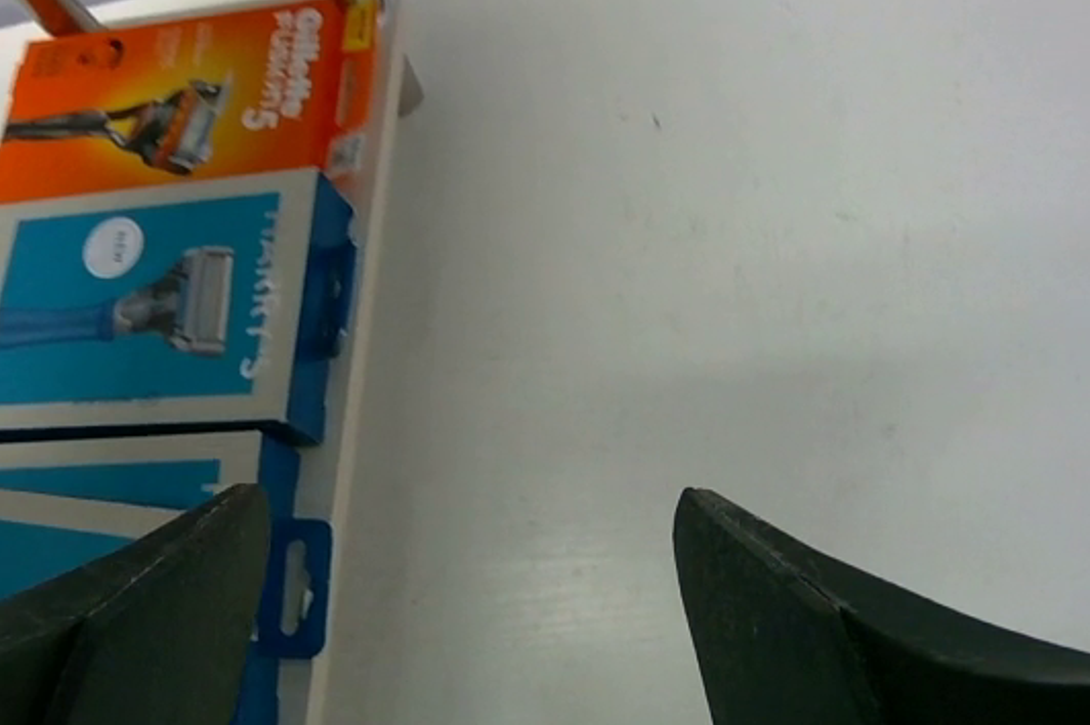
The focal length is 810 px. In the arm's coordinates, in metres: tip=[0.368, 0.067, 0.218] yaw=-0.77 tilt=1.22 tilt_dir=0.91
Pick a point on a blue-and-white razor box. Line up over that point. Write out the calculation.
Blue-and-white razor box: pixel (181, 306)
Where the gripper would land: (599, 596)
Error right in the picture ≈ -0.152 m
Error up in the picture ≈ 0.110 m
Picture right, in the arm's axes = (cos(yaw), sin(yaw)) = (cos(-0.77), sin(-0.77)) = (0.718, -0.696)
Picture up, in the arm's axes = (-sin(yaw), cos(yaw)) = (0.696, 0.718)
Move = error right × picture right + error up × picture up = -0.152 × (0.718, -0.696) + 0.110 × (0.696, 0.718) = (-0.033, 0.185) m
Target = tip + move = (0.368, 0.067) + (-0.033, 0.185) = (0.335, 0.252) m
Length of the move = √((-0.033)² + 0.185²) = 0.188 m
Lined up already (within 0.02 m)? 0.188 ≥ 0.02, so no
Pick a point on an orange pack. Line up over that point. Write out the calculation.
Orange pack: pixel (250, 91)
Where the gripper would land: (599, 596)
Error right in the picture ≈ -0.138 m
Error up in the picture ≈ 0.221 m
Picture right, in the arm's axes = (cos(yaw), sin(yaw)) = (cos(-0.77), sin(-0.77)) = (0.718, -0.696)
Picture up, in the arm's axes = (-sin(yaw), cos(yaw)) = (0.696, 0.718)
Move = error right × picture right + error up × picture up = -0.138 × (0.718, -0.696) + 0.221 × (0.696, 0.718) = (0.055, 0.255) m
Target = tip + move = (0.368, 0.067) + (0.055, 0.255) = (0.423, 0.322) m
Length of the move = √(0.055² + 0.255²) = 0.261 m
Lined up already (within 0.02 m)? 0.261 ≥ 0.02, so no
